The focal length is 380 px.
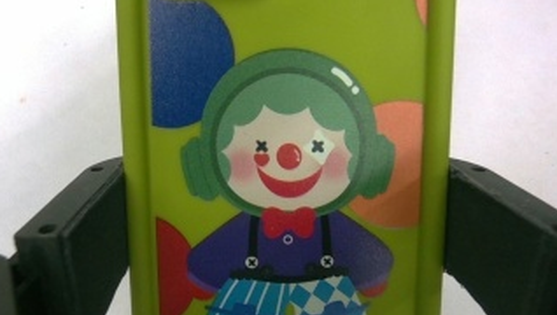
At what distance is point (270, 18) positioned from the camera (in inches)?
2.98

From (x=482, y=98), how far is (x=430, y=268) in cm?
13.2

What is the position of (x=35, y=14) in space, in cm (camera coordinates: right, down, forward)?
(-12.3, -7.3, 18.2)

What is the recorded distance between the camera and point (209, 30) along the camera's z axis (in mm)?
75

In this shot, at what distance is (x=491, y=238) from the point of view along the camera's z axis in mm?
73

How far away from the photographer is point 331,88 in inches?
3.09

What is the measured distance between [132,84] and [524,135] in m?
0.182

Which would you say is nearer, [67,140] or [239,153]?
[239,153]

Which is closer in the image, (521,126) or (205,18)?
(205,18)

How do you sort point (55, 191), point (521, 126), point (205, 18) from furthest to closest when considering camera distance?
point (521, 126), point (55, 191), point (205, 18)

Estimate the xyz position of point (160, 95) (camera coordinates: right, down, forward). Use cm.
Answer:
(-2.4, -1.3, 7.6)

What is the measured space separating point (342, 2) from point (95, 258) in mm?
68

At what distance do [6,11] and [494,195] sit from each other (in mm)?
224

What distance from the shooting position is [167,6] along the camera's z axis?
0.074 meters

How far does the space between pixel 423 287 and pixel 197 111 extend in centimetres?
6.4

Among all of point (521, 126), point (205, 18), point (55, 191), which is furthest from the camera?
point (521, 126)

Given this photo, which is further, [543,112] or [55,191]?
[543,112]

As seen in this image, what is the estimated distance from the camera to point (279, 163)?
0.263 feet

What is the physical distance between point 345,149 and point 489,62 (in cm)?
15.4

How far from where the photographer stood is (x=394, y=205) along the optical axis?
0.084 metres

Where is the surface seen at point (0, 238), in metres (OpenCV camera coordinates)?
(-0.115, 0.034, 0.149)

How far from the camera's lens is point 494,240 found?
0.072 meters

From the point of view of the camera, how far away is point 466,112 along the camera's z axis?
0.187m
